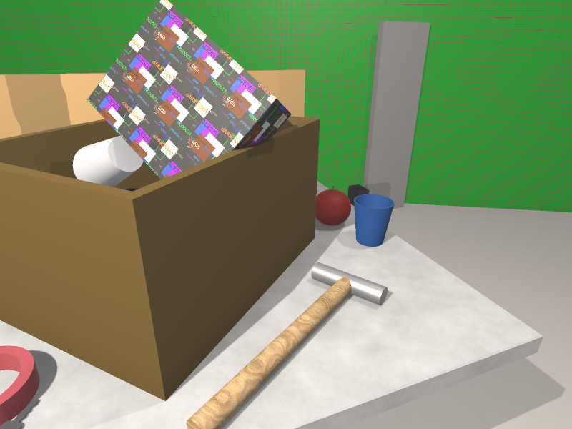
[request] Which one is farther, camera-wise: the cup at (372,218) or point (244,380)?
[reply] The cup at (372,218).
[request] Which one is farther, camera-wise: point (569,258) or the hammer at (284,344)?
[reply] Point (569,258).
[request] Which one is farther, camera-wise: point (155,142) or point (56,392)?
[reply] Point (155,142).
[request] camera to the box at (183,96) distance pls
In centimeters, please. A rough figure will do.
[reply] 46 cm.
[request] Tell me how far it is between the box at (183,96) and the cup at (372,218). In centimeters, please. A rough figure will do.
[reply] 37 cm.
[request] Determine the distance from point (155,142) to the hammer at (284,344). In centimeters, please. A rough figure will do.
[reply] 28 cm.
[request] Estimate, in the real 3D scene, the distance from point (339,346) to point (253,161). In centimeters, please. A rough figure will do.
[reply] 24 cm.
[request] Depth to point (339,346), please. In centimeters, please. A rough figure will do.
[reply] 46 cm.
